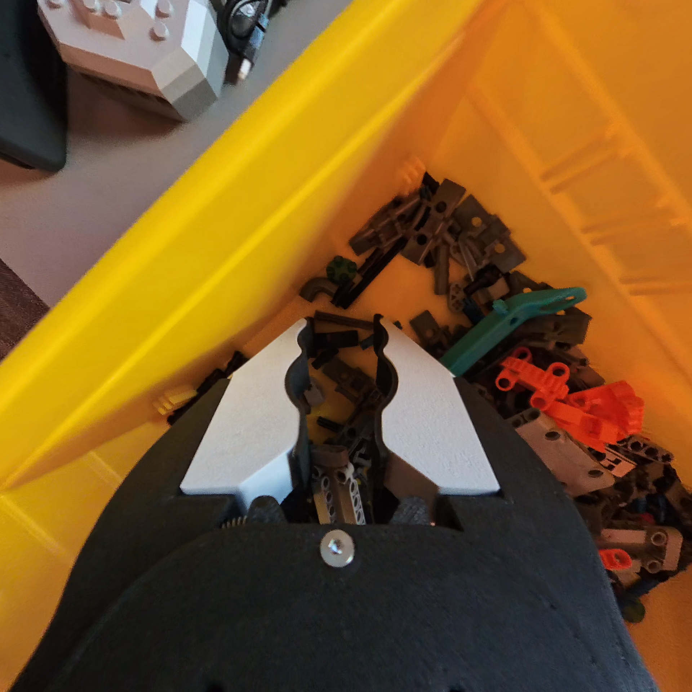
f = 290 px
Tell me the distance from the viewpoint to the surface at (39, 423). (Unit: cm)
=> 7.5 cm
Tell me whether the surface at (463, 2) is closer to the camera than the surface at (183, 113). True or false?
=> True
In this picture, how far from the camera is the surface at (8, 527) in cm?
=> 8.6 cm
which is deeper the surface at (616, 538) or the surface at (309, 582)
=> The surface at (616, 538)
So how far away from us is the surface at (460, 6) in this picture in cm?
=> 6.2 cm
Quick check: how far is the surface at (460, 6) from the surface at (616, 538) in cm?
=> 22.7 cm
